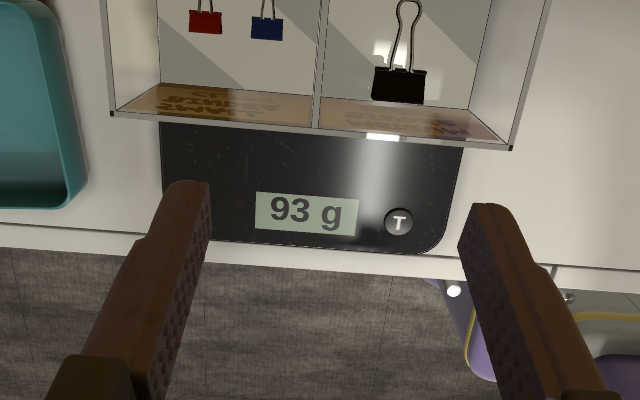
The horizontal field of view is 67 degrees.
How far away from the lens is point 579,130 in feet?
0.92

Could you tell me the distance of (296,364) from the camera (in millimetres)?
1400

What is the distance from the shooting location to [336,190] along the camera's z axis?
0.910 ft

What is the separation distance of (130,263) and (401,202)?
0.663ft

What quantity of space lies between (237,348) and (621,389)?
1066 mm

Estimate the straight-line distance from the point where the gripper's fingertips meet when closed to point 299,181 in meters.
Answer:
0.15

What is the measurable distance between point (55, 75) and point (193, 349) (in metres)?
1.25

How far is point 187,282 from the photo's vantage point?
0.347 ft

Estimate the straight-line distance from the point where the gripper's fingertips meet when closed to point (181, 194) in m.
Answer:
0.04

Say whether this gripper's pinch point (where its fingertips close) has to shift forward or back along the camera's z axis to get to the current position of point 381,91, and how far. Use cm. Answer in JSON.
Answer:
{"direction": "forward", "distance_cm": 11.0}

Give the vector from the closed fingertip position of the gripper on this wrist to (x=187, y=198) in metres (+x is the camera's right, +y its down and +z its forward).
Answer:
(-0.037, -0.005, -0.014)

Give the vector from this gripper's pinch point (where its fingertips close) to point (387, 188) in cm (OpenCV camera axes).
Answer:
(3.4, -1.1, 14.7)

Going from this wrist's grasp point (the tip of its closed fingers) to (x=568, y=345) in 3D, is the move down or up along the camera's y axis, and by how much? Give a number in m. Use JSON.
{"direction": "down", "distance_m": 0.024}

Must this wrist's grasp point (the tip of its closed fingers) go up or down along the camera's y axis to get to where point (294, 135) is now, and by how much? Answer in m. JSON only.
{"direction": "up", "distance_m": 0.040}

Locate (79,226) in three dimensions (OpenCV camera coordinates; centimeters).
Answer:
(-15.4, 1.7, 30.8)

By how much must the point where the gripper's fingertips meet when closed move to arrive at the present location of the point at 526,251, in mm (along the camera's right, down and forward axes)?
(43, 8, -18)

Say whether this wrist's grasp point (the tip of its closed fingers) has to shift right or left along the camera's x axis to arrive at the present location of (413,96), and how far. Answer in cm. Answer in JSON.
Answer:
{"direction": "right", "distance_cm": 4.2}

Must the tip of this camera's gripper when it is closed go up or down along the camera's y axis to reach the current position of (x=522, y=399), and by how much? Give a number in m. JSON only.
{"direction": "down", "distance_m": 0.034}

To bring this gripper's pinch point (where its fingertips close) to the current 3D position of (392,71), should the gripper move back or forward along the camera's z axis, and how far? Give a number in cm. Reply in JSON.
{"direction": "forward", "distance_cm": 11.0}

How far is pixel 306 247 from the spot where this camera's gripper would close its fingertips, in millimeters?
166
